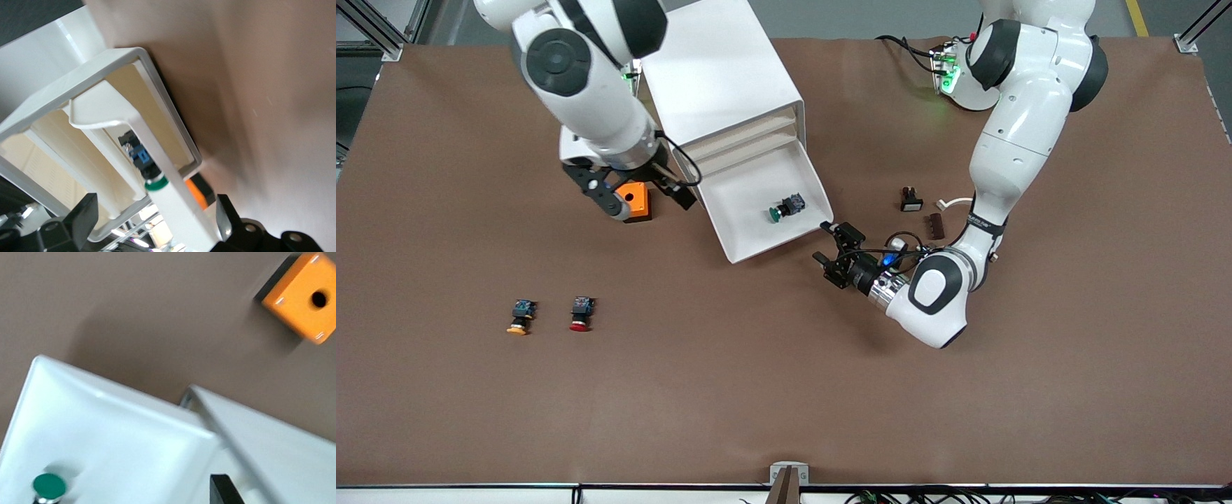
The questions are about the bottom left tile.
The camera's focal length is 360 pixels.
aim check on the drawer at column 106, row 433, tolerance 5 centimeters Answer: no
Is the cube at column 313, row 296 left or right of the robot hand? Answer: right
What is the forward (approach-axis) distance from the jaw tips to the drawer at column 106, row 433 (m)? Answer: roughly 0.253 meters
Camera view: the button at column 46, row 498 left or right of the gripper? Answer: left
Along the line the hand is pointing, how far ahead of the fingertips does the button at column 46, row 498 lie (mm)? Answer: roughly 214 millimeters
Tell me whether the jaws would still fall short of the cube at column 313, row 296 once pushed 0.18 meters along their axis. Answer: yes
